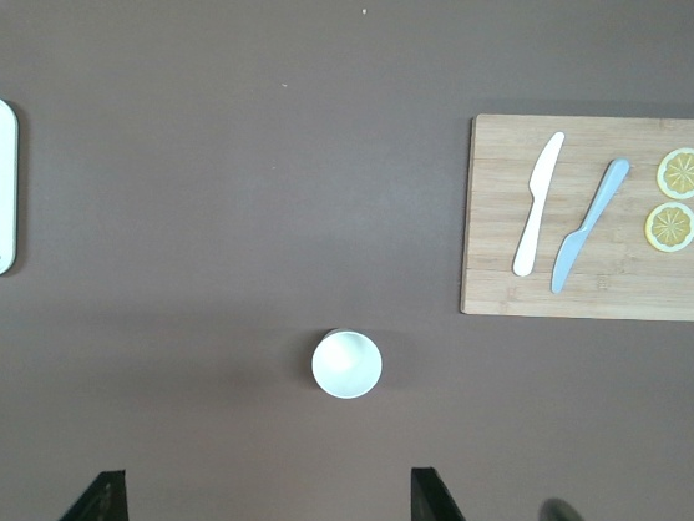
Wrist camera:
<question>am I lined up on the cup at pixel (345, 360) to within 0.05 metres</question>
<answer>no</answer>
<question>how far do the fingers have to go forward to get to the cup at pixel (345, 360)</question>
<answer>In the pointing direction, the distance still to close between the jaws and the cup at pixel (345, 360) is 42.2 centimetres.</answer>
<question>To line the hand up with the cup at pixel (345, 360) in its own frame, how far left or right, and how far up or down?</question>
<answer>To line the gripper up with the cup at pixel (345, 360) in its own frame, it should move 7.0 centimetres to the right and 6.3 centimetres down.</answer>
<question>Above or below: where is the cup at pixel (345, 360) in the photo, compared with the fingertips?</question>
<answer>The cup at pixel (345, 360) appears above the fingertips in the photo.</answer>
